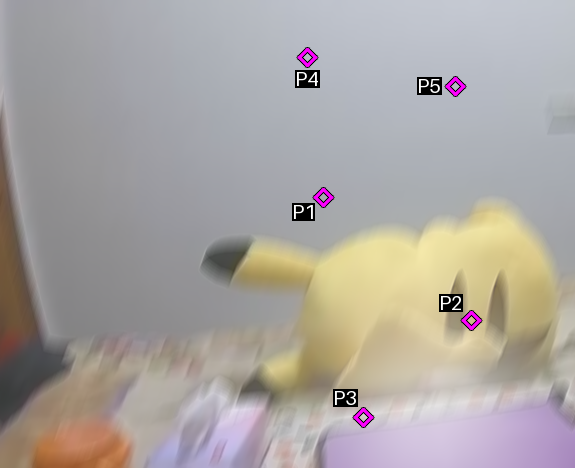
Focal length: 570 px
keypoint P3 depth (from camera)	2.2 feet
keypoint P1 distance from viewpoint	6.2 feet
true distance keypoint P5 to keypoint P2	4.0 feet
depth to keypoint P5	5.9 feet
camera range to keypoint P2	2.5 feet
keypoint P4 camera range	6.0 feet
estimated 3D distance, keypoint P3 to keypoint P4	4.7 feet
